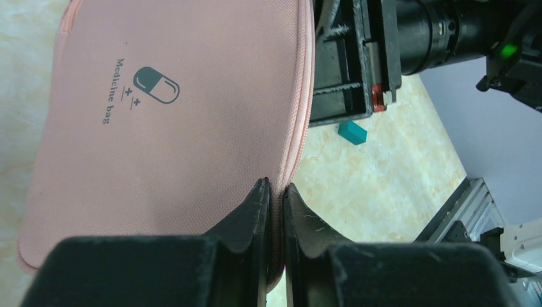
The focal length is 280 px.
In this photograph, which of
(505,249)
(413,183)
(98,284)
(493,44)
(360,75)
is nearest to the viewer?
(98,284)

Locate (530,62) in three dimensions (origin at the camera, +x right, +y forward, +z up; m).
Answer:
(0.178, 0.191, 0.064)

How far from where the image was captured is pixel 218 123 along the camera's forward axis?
17.7 cm

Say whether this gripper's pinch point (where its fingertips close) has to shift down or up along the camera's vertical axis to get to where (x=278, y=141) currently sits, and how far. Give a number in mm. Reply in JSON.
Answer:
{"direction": "up", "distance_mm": 26}

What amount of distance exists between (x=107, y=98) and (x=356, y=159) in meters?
0.433

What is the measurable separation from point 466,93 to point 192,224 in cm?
82.7

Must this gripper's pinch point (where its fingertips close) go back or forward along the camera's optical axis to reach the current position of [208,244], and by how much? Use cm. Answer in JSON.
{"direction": "back", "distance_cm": 11.6}

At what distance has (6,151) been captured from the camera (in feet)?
0.892

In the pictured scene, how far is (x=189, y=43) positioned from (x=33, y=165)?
0.727 feet

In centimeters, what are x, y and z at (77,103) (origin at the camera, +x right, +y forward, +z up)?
(-17.1, 23.5, 4.3)

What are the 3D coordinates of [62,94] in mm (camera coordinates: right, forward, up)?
(-193, 248, 53)

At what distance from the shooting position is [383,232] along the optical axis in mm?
525

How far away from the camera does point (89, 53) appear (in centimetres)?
23.9

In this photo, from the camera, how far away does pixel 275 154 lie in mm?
147

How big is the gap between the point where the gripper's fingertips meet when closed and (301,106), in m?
0.047

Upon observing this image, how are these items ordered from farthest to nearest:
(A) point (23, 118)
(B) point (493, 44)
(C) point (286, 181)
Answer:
1. (A) point (23, 118)
2. (B) point (493, 44)
3. (C) point (286, 181)

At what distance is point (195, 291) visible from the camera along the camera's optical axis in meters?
0.030

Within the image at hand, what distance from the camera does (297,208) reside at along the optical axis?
104 mm

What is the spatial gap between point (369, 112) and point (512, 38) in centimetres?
12.2

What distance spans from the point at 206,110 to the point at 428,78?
2.614 feet

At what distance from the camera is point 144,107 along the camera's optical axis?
205 mm

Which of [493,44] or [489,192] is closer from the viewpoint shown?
[493,44]

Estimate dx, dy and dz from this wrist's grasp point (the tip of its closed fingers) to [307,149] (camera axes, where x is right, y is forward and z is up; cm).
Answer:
(5.6, 32.9, 2.7)

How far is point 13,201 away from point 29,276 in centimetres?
7.4

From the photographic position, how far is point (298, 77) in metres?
0.155

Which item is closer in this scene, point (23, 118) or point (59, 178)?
point (59, 178)
